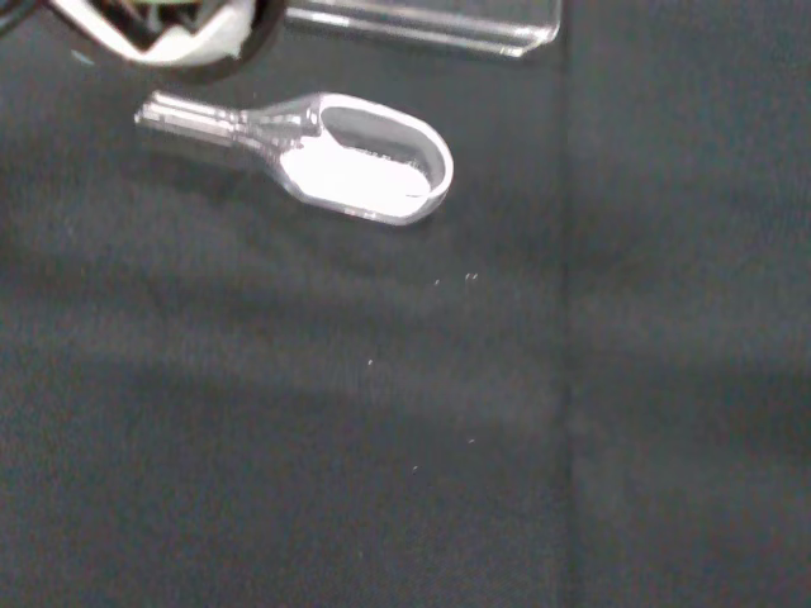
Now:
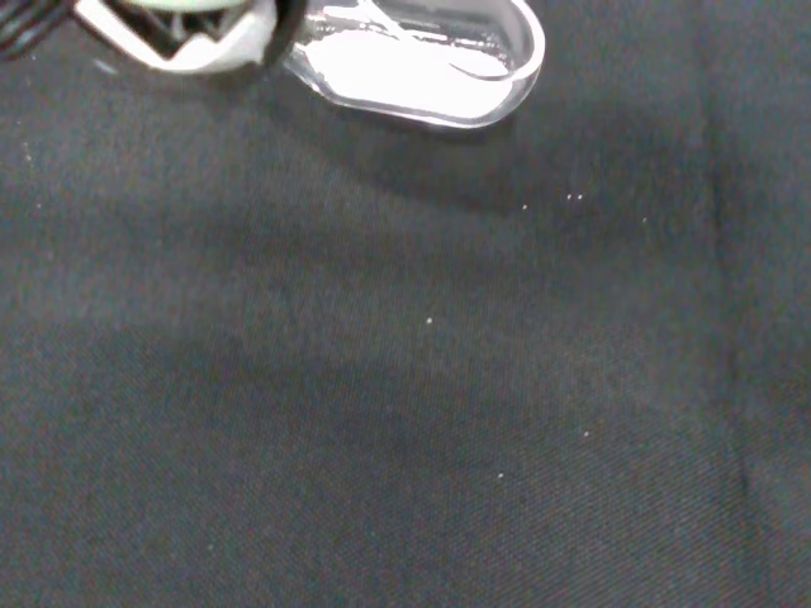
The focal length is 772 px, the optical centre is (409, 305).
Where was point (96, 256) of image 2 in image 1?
[129, 310]
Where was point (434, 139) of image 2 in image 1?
[372, 229]
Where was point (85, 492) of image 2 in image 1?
[133, 478]
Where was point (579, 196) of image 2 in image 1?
[474, 276]
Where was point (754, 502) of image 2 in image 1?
[575, 485]
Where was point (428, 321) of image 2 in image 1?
[370, 362]
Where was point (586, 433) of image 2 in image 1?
[471, 440]
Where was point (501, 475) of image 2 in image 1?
[415, 467]
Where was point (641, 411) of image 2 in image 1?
[508, 426]
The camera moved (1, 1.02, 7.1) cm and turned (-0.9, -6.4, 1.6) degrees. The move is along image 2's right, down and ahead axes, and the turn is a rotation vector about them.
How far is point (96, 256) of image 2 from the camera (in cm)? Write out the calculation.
Match in image 1: (129, 310)
Lens distortion: small
With the camera's turn undone = (129, 310) rotated by (0.9, 6.4, -1.6) degrees = (223, 304)
Shift in x = 223 - 96 = 127 px
Pixels from centre = 223 - 409 = -186 px
Depth = (focal length * move right - pixels from centre * move ahead) / shift = (772 * 1 - (-186) * 7.1) / 127 = (772 - (-1320.6)) / 127 = 2092.6 / 127 = 16.5 cm
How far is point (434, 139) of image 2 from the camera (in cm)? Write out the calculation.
Match in image 1: (372, 229)
Lens distortion: small
With the camera's turn undone = (372, 229) rotated by (0.9, 6.4, -1.6) degrees = (456, 217)
Shift in y = 217 - 139 = 78 px
Pixels from centre = 217 - 305 = -88 px
Depth = (focal length * move down - pixels from centre * move ahead) / shift = (772 * 1.02 - (-88) * 7.1) / 78 = (787.44 - (-624.8)) / 78 = 1412.24 / 78 = 18.1 cm
